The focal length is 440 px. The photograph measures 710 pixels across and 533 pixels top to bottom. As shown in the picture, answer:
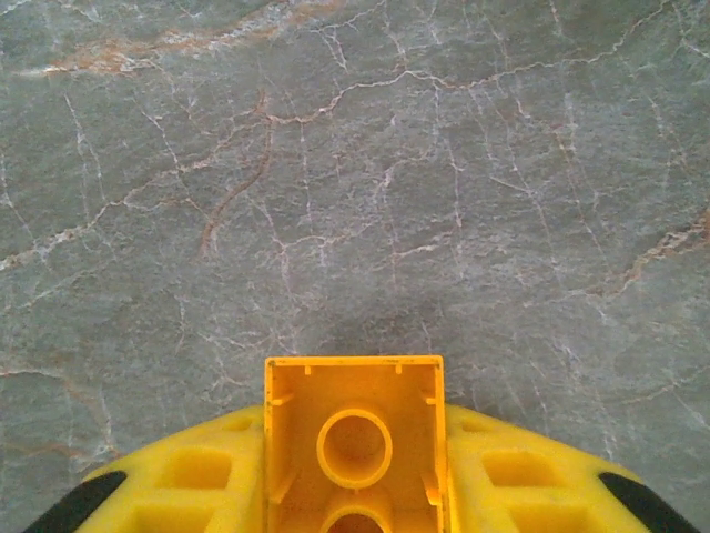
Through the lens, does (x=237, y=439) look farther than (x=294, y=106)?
No

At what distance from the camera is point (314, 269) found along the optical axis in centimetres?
10.4

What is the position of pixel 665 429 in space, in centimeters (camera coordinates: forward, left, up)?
(9.2, -6.6, -3.6)

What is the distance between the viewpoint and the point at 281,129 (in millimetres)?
111

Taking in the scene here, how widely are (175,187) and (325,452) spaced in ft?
0.24

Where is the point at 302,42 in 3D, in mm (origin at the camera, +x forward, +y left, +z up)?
(115, 15, 59)

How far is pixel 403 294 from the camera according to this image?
10.1cm

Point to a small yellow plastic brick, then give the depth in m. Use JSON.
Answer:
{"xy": [355, 439], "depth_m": 0.086}

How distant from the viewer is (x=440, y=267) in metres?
0.10

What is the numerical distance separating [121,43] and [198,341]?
85mm

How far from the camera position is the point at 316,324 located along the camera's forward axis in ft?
0.33

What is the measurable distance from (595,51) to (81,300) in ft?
0.47

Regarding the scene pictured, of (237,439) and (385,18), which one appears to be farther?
(385,18)

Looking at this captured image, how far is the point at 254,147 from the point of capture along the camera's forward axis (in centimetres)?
11.0

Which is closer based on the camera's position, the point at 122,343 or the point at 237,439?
the point at 237,439

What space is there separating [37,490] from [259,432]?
0.06 m

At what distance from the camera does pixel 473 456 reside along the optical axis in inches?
2.75

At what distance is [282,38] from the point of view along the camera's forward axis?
0.379 ft
